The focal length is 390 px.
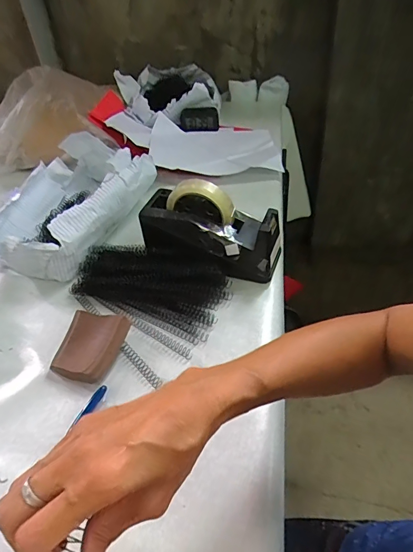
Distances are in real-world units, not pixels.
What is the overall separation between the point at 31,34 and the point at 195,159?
25.66 inches

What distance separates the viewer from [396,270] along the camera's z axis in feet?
5.02

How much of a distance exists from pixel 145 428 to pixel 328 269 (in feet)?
4.51

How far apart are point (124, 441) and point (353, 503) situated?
3.832 ft

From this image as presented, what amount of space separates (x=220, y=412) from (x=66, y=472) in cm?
9.8

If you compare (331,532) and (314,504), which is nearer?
(331,532)

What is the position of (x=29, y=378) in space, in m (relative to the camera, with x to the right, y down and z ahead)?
(-0.227, 0.130, 0.503)

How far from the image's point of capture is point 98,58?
3.776 ft

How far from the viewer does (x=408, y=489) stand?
3.718 feet

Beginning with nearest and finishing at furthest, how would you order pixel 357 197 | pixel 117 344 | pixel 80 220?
pixel 117 344
pixel 80 220
pixel 357 197

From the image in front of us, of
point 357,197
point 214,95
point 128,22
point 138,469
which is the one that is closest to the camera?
point 138,469

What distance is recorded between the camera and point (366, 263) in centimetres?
151.3

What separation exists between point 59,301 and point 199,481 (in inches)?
13.14

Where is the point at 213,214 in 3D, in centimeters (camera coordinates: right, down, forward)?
(1.0, -8.8, 56.5)

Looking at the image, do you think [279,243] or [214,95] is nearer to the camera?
[279,243]

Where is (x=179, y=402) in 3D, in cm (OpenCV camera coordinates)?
(-1.7, 7.9, 24.7)

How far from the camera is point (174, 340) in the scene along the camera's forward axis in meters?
0.52

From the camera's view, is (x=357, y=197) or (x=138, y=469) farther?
(x=357, y=197)

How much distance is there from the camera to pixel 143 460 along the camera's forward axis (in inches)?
8.63

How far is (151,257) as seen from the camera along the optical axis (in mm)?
593

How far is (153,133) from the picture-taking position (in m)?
0.90

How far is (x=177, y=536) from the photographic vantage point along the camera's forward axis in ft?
1.19

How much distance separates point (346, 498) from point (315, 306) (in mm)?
667
